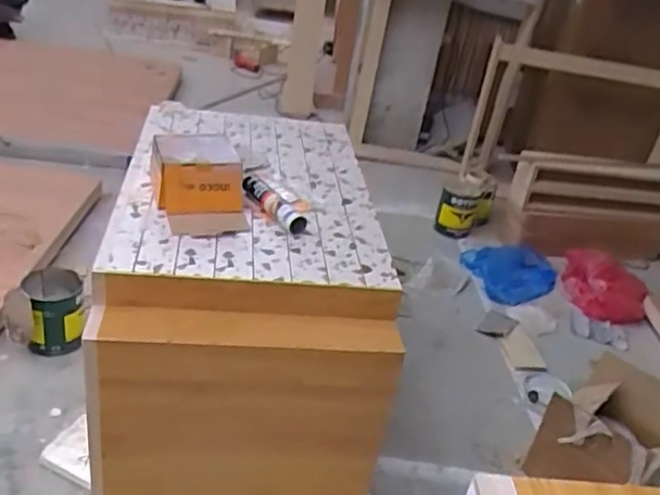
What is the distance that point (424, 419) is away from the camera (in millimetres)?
2040

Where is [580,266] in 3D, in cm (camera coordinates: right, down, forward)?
(94.9, 7.2, 248.1)

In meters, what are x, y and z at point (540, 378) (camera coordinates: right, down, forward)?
(0.650, 0.405, 2.026)

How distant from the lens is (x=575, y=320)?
91.68 inches

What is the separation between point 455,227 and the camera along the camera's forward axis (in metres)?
2.677

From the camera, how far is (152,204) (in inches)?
55.89

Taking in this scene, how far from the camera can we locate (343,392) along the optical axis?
1.297 meters

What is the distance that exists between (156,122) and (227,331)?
33.36 inches

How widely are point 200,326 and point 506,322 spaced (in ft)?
4.056

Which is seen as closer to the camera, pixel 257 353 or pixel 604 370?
pixel 257 353

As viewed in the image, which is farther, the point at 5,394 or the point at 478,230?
the point at 478,230

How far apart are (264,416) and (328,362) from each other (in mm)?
178

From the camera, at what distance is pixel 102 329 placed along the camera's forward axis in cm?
125.8

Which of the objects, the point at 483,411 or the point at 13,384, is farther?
the point at 483,411

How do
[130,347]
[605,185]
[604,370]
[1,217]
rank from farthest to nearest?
1. [605,185]
2. [1,217]
3. [604,370]
4. [130,347]

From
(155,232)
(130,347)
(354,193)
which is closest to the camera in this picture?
(130,347)

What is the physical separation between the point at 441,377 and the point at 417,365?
0.087 meters

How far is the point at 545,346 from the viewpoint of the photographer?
228.0 centimetres

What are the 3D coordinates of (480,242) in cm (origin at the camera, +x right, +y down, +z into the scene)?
(60.2, -2.0, 262.2)

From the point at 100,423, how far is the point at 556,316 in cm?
161.8

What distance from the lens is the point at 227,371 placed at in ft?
3.982

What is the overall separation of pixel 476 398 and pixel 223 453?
965mm

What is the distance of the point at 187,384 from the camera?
4.016ft
